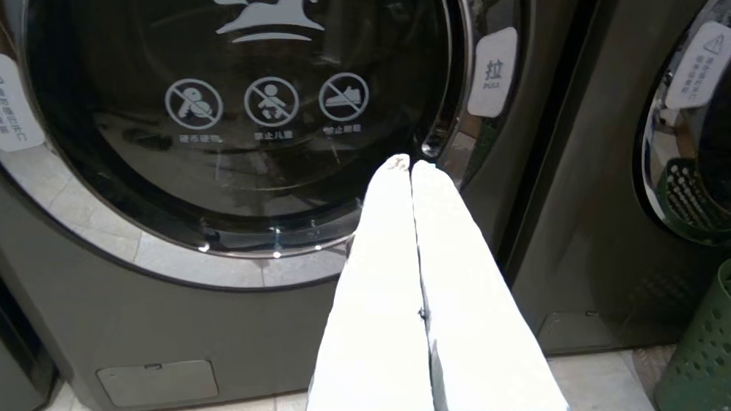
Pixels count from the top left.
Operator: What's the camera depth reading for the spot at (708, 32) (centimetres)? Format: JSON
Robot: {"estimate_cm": 51.3}
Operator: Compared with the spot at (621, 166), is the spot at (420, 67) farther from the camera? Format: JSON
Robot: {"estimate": false}
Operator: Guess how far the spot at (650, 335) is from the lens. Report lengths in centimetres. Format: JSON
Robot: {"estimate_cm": 91.8}
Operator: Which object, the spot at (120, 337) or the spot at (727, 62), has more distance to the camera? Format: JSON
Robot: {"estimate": "spot at (120, 337)"}
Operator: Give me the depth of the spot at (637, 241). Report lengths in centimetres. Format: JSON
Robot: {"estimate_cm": 73.0}
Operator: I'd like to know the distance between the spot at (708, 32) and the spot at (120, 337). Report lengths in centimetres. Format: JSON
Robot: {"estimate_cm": 80.5}
